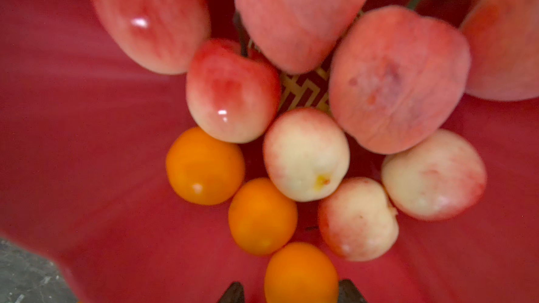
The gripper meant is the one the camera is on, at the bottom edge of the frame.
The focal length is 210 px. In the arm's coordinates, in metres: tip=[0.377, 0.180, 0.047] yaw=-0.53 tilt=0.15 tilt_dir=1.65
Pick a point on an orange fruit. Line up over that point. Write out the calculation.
Orange fruit: at (262, 210)
Where the gripper would land: (292, 293)
Gap right in the picture ≈ -0.013 m
Gap up in the picture ≈ 0.038 m
Picture right, in the arm's axes = (cos(yaw), sin(yaw)) = (cos(-0.53), sin(-0.53)) = (0.863, -0.506)
Picture up, in the arm's axes = (-sin(yaw), cos(yaw)) = (0.506, 0.863)
Move = gap right × picture right + gap up × picture up = -0.013 × (0.863, -0.506) + 0.038 × (0.506, 0.863) = (0.008, 0.039) m
Goal = tip + move = (0.377, 0.180) + (0.008, 0.039) = (0.385, 0.219) m
Length of the move = √(0.008² + 0.039²) = 0.040 m
Lined up already (within 0.02 m)? 0.040 ≥ 0.02, so no
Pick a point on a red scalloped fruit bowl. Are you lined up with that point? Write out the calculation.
Red scalloped fruit bowl: at (477, 281)
Where the gripper would land: (292, 293)
Gap right in the picture ≈ 0.077 m
Gap up in the picture ≈ 0.014 m
Picture right, in the arm's axes = (cos(yaw), sin(yaw)) = (cos(-0.53), sin(-0.53)) = (0.863, -0.506)
Picture up, in the arm's axes = (-sin(yaw), cos(yaw)) = (0.506, 0.863)
Move = gap right × picture right + gap up × picture up = 0.077 × (0.863, -0.506) + 0.014 × (0.506, 0.863) = (0.074, -0.027) m
Goal = tip + move = (0.377, 0.180) + (0.074, -0.027) = (0.451, 0.153) m
Length of the move = √(0.074² + (-0.027)²) = 0.079 m
Lined up (within 0.02 m)? 0.079 ≥ 0.02, so no
